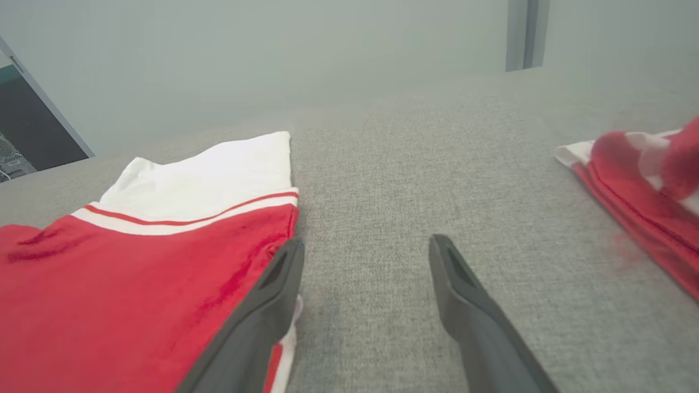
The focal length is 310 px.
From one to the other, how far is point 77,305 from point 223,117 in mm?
552

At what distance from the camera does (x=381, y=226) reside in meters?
0.142

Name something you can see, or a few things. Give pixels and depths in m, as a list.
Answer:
- garment (116, 293): 0.148 m

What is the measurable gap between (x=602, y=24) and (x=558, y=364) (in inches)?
23.20

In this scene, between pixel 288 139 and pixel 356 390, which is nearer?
pixel 356 390

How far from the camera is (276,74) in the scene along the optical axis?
575 millimetres

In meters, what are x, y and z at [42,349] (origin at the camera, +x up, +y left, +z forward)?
(-0.067, 0.135, 0.135)

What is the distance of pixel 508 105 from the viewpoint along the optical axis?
0.702 ft

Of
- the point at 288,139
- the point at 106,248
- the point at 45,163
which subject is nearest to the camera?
the point at 106,248

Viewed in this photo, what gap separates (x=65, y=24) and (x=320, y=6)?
466mm

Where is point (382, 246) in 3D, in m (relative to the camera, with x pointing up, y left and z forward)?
(-0.022, -0.014, 0.133)

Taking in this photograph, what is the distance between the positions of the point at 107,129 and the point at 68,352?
73.9 centimetres

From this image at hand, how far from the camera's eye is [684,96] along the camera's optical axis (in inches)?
6.70

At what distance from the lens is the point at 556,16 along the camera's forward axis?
0.456 meters

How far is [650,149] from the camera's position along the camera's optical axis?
0.361ft

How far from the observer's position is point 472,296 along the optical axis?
77mm

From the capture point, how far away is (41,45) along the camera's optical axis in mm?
576

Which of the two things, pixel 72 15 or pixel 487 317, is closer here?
pixel 487 317
